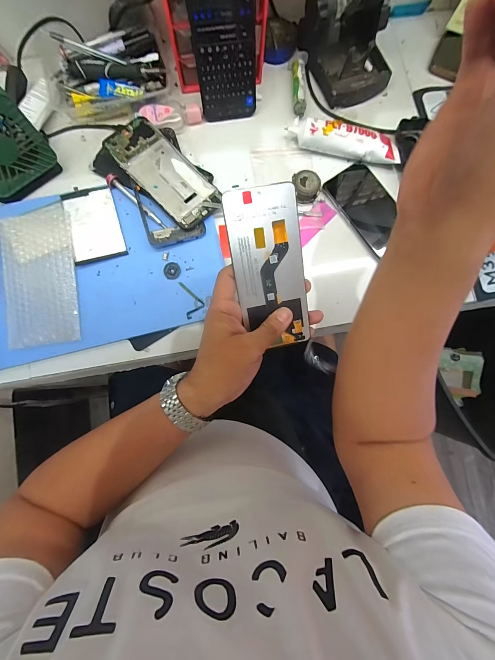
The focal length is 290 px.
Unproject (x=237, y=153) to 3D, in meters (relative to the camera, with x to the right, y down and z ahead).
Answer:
(-0.014, -0.260, 0.425)

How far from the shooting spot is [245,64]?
0.379 meters

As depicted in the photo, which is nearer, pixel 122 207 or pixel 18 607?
pixel 18 607

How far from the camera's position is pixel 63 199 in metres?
0.387

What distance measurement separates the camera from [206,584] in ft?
0.692

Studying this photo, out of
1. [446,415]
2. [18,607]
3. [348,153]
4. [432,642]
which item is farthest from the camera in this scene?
[446,415]

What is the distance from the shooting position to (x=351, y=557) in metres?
0.222

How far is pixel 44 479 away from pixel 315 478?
1.074 feet

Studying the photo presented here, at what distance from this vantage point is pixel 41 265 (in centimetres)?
36.7

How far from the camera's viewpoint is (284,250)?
0.968ft

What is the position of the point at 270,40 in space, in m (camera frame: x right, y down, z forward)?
(0.035, -0.445, 0.445)

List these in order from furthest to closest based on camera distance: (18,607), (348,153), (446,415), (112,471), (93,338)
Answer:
(446,415) → (348,153) → (93,338) → (112,471) → (18,607)

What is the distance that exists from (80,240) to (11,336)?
14.7cm

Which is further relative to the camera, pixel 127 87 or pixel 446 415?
pixel 446 415

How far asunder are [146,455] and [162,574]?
4.79 inches

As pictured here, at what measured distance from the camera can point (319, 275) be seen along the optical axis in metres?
0.396

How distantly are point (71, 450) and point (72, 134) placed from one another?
0.435 meters

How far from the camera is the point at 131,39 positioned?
0.408 m

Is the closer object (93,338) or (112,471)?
(112,471)

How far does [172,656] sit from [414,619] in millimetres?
145

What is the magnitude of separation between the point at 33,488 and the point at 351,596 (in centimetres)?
30.9

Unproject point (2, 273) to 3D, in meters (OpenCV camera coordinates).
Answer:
(-0.313, -0.072, 0.368)

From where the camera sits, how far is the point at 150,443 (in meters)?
0.310
